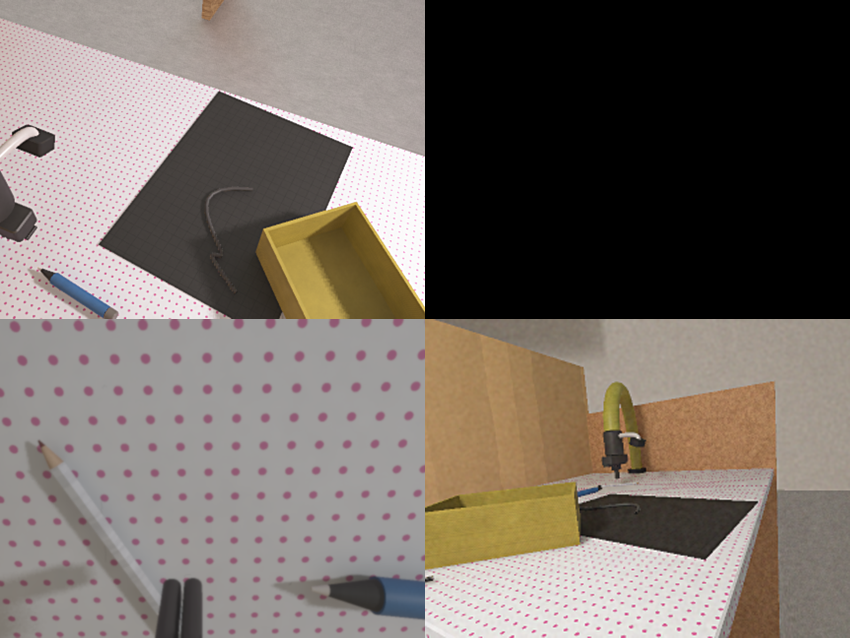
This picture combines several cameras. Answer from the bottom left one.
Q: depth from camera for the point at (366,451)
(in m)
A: Around 0.137 metres
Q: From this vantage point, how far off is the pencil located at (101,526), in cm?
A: Around 14.1 centimetres
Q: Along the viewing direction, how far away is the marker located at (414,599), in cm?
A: Around 14.9 centimetres
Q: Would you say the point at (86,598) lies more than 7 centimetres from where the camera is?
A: Yep
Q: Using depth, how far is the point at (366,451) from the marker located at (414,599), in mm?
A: Around 70 millimetres
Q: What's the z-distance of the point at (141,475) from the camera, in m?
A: Around 0.139 metres
